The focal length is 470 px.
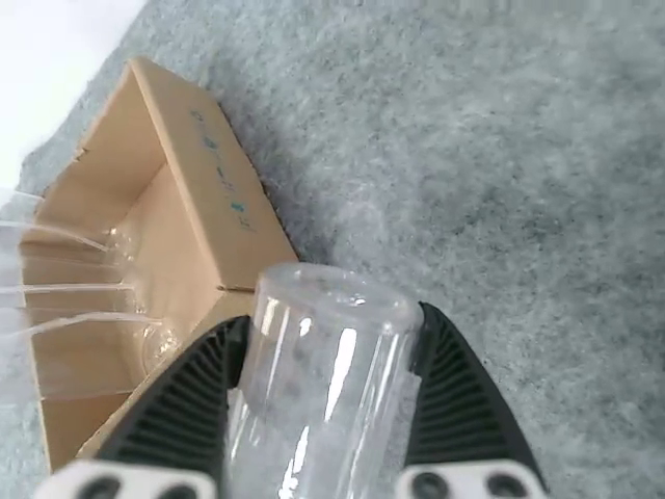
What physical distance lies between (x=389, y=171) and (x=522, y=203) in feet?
0.207

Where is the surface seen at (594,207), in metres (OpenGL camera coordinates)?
(0.086, 0.015, -0.160)

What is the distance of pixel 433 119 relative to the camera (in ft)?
0.674

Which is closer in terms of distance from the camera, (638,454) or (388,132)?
(638,454)

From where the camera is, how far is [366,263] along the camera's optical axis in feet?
0.697

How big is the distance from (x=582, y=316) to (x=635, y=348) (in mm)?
18

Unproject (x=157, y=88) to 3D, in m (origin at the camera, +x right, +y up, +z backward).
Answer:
(-0.100, 0.088, -0.255)

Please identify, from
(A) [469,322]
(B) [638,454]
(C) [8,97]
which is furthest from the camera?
(C) [8,97]

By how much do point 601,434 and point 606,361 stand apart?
0.074ft

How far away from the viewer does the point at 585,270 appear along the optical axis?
159 millimetres

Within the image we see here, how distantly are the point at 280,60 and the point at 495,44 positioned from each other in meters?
0.132

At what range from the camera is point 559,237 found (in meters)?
0.165

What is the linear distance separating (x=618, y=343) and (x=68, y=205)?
0.323 meters

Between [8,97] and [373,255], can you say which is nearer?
[373,255]

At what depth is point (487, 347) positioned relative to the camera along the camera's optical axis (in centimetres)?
17.3

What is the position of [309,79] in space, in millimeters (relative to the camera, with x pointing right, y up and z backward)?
(-19, 94, -259)

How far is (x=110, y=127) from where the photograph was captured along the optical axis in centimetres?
28.3

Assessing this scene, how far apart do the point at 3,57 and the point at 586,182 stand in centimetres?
41.8

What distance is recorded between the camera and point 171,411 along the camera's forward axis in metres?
0.090

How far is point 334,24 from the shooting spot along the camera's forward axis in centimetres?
25.5

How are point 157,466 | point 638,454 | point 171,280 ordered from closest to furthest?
point 157,466, point 638,454, point 171,280

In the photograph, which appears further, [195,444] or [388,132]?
[388,132]

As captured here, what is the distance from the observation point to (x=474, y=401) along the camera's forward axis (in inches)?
3.80
